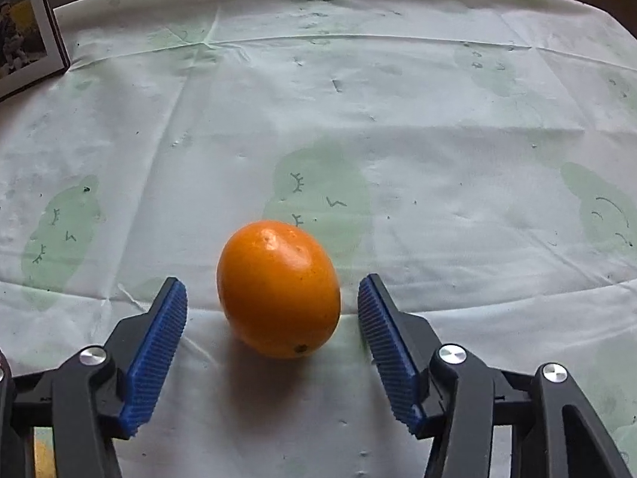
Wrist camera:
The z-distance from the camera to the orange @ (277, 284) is 4 inches.
